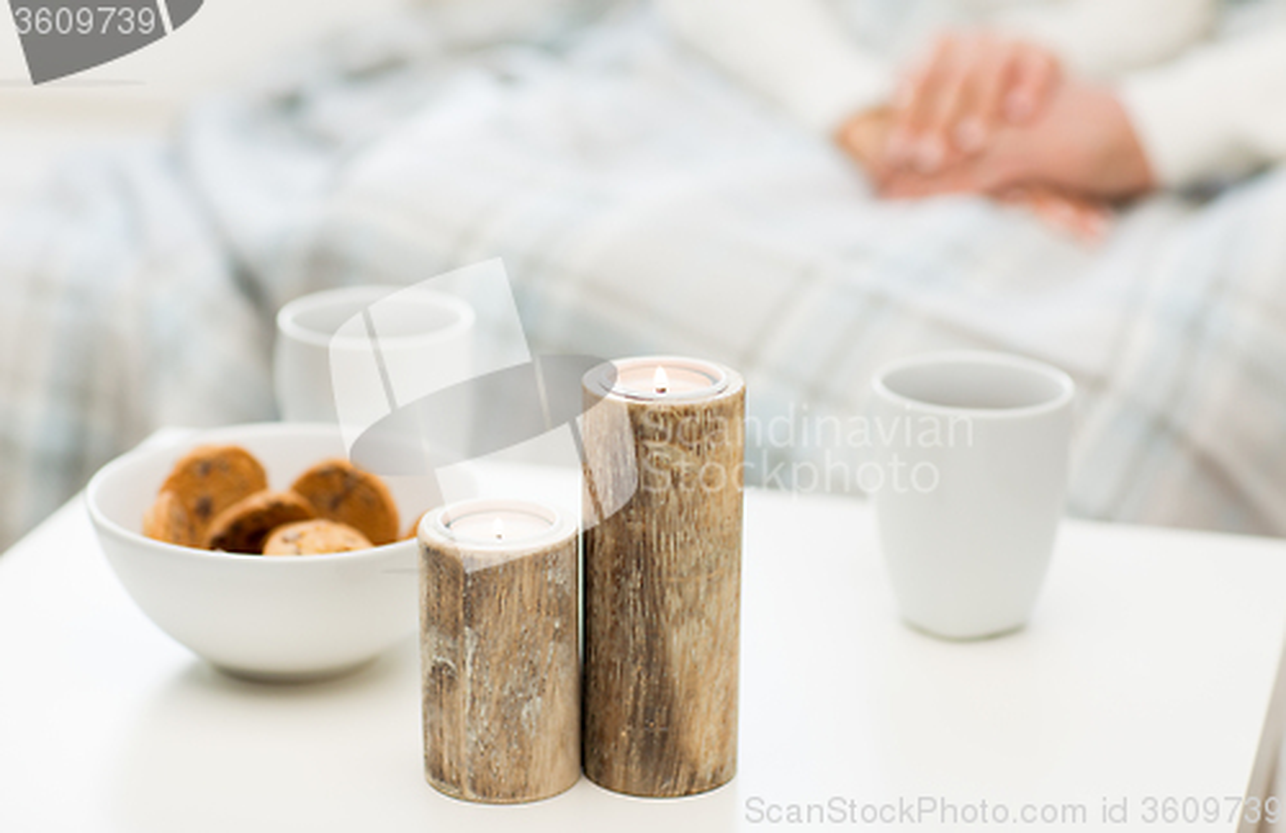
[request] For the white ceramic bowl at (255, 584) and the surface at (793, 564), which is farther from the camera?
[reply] surface at (793, 564)
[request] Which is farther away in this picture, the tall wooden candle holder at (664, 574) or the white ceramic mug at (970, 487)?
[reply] white ceramic mug
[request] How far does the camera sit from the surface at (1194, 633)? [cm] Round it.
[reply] 94
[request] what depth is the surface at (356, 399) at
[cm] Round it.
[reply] 99
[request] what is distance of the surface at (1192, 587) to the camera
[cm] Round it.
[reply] 98
